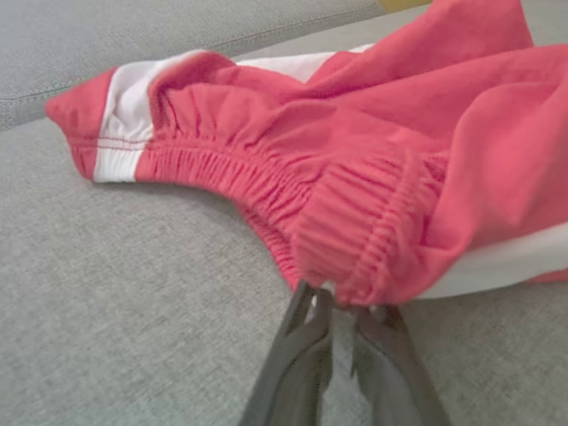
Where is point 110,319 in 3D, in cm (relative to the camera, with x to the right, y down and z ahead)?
(-5.1, 3.2, 13.1)

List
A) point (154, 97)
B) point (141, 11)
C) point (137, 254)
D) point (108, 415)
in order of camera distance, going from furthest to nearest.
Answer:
point (141, 11), point (154, 97), point (137, 254), point (108, 415)

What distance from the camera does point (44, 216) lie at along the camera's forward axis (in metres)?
0.17

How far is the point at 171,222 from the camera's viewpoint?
0.16 metres

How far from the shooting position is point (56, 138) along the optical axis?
220mm

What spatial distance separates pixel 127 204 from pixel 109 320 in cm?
5.7

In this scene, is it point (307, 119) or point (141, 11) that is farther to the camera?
point (141, 11)

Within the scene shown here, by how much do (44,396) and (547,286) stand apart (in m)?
0.15

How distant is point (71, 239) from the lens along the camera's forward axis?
0.528 feet

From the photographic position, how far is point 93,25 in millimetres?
487

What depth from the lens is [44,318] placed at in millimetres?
134

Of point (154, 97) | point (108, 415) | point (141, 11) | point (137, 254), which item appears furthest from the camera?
point (141, 11)

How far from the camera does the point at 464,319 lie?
4.62 inches

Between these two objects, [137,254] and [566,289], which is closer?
[566,289]

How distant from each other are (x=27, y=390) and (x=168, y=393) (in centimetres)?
3.8

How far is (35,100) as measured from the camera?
42.2cm

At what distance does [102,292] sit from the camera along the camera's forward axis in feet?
0.46

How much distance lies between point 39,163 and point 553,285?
0.22m

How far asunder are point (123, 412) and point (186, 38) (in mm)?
453

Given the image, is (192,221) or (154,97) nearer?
(192,221)

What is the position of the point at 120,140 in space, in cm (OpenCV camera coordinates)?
(-6.8, -3.0, 18.9)

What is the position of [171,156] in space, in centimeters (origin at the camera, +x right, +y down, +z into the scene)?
(-4.5, -2.2, 17.8)

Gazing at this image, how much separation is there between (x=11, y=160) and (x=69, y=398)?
0.453ft
